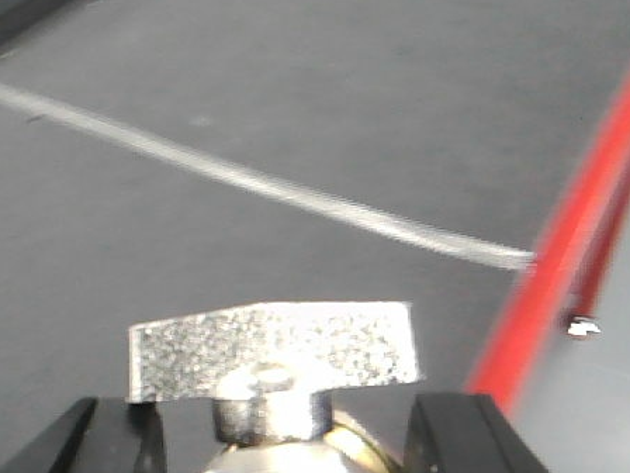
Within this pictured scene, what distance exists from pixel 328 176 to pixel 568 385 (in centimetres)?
88.2

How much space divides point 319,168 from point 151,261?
0.717ft

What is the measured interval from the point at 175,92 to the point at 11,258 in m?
0.40

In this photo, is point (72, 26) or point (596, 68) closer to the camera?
point (596, 68)

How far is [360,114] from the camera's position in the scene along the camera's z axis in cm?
82.9

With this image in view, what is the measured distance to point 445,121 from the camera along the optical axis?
2.636 feet

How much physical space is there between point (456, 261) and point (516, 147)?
178mm

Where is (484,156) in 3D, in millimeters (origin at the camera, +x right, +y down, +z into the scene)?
(178, -84, 765)

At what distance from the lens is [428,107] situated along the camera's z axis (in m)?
0.82

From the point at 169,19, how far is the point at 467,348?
29.53 inches

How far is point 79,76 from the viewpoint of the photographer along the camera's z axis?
1092 millimetres

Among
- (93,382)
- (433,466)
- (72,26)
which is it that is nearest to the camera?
(433,466)

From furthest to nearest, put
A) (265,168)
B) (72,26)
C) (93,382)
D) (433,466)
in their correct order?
1. (72,26)
2. (265,168)
3. (93,382)
4. (433,466)

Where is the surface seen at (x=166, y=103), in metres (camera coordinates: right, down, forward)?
(-0.214, -0.192, 1.015)

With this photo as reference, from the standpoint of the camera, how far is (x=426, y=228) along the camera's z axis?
27.29 inches

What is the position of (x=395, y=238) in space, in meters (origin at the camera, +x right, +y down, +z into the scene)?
(0.077, 0.002, 0.682)

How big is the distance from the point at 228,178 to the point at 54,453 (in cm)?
71.3

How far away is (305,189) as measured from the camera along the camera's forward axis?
0.76 meters

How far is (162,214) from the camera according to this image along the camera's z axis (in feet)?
2.50

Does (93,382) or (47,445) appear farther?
(93,382)

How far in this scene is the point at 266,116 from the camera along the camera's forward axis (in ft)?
2.87

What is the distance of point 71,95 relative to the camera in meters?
1.07

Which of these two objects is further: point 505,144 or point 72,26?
point 72,26
